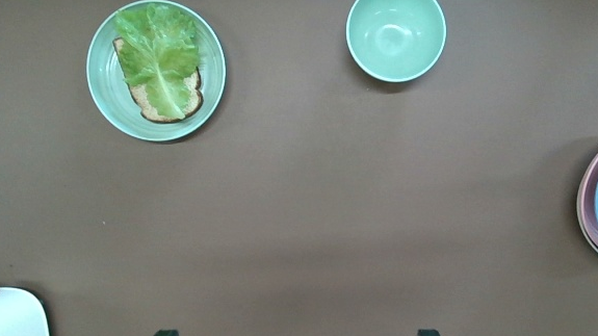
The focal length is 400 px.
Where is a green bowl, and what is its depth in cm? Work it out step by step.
Pixel: (396, 25)
Endpoints: (346, 31), (445, 31)
Span in pixels = 445 − 346 = 99 px
Actual span ≈ 13.5 cm
Distance = focal length × actual span ÷ span in pixels = 400 × 13.5 ÷ 99 = 54.5 cm
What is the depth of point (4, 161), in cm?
60.9
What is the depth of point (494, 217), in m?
0.610
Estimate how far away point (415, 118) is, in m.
0.601
